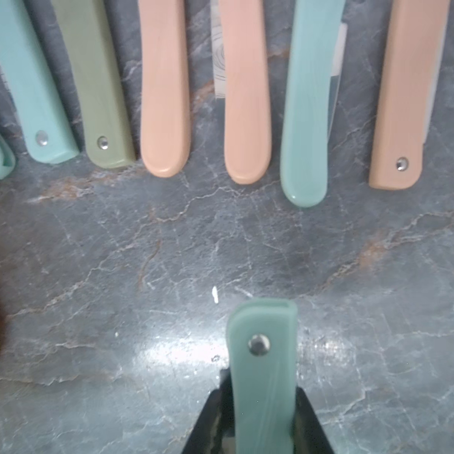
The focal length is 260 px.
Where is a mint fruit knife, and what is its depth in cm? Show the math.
Pixel: (318, 32)
Opposite edges: (285, 99), (334, 104)
Span in pixels = sqrt((334 - 285)**2 + (104 - 99)**2) = 49 px
Actual span ~ 2.3 cm
Distance = focal length * actual span / span in pixels = 260 * 2.3 / 49 = 12.2 cm
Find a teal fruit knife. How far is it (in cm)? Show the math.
Pixel: (3, 16)
Opposite edges: (7, 84), (48, 68)
Span in pixels = sqrt((48 - 7)**2 + (84 - 68)**2) = 44 px
Actual span ~ 2.1 cm
Distance = focal length * actual span / span in pixels = 260 * 2.1 / 44 = 12.4 cm
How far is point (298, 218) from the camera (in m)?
0.131
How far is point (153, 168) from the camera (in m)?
0.123
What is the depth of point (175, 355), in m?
0.145
